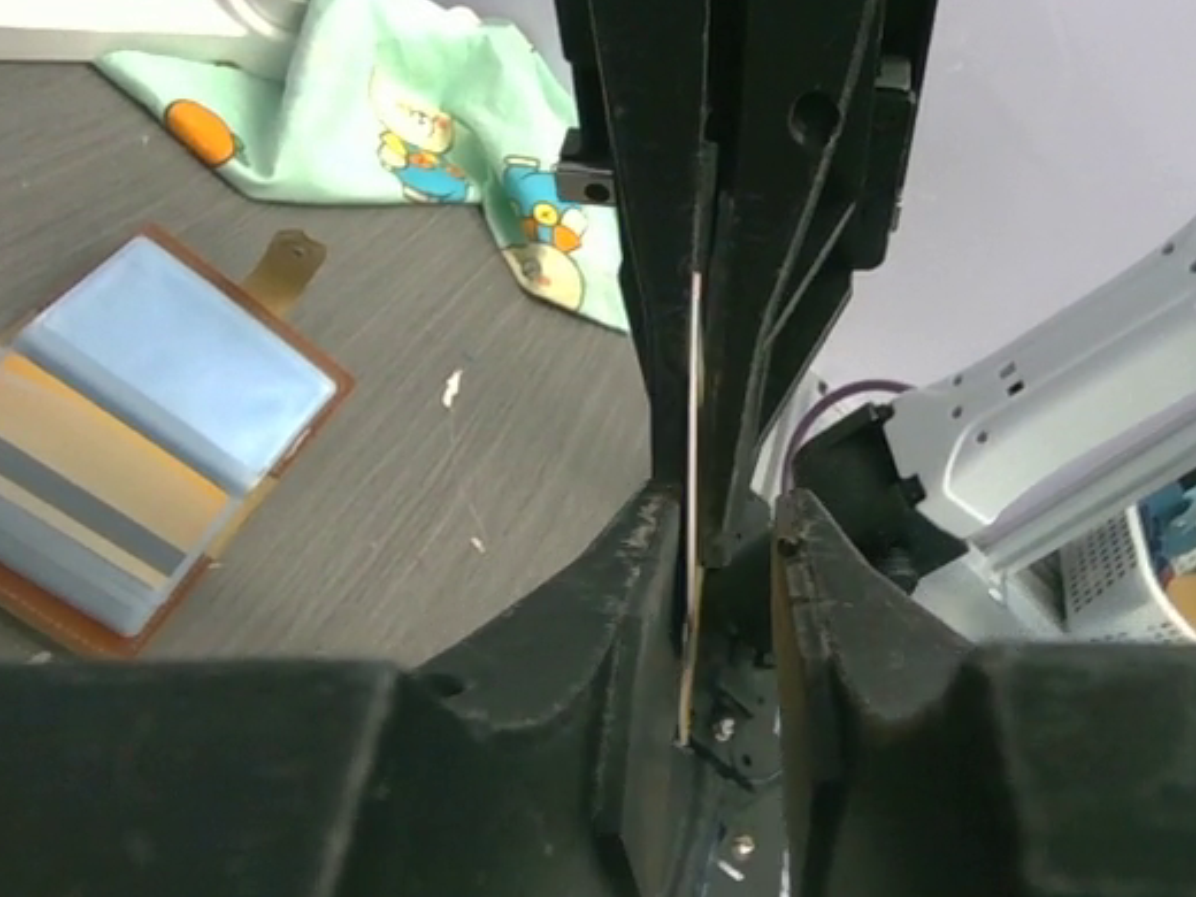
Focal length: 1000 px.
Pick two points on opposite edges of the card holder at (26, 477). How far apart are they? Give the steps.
True size ≈ 11.0 cm
Edge pixels: (28, 319), (203, 570)
Size in pixels = √((203 − 28)² + (570 − 319)²) = 306 px
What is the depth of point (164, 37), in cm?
47.1
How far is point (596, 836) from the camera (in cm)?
6.2
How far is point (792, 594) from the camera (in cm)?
9.8
